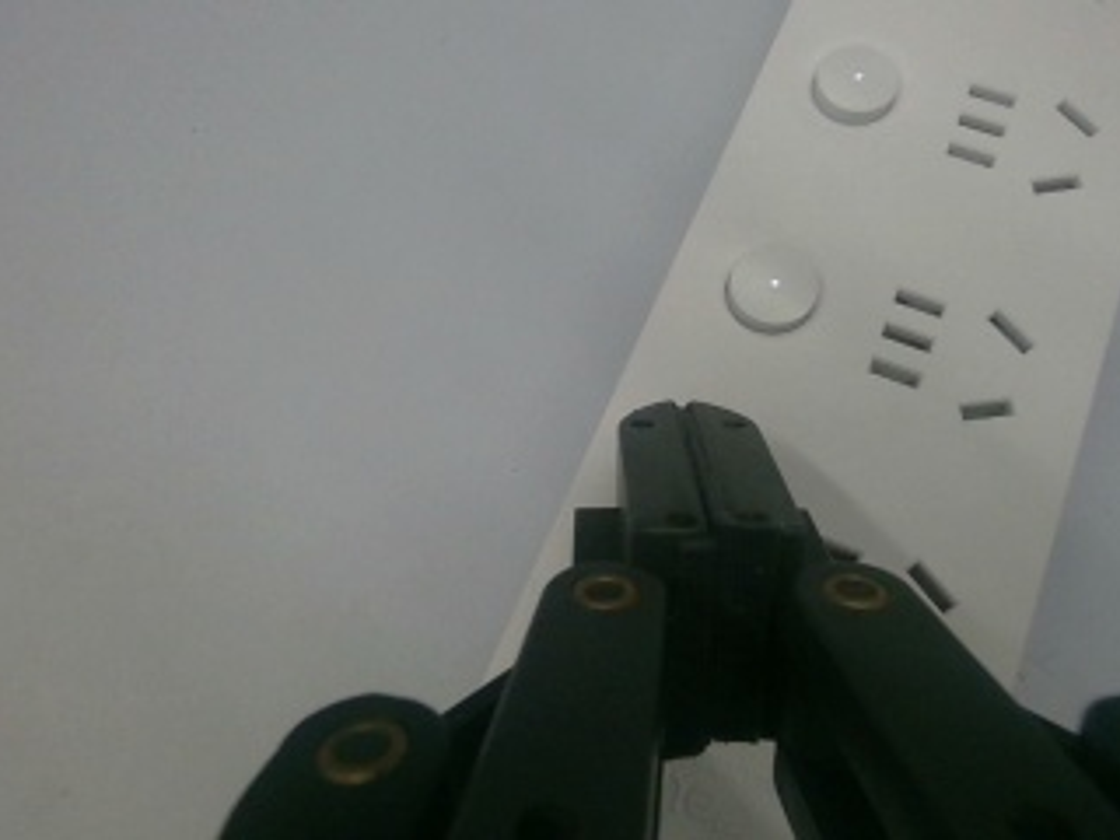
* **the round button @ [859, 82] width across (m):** 0.014
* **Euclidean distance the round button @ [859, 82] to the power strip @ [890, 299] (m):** 0.041
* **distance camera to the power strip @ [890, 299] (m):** 0.120
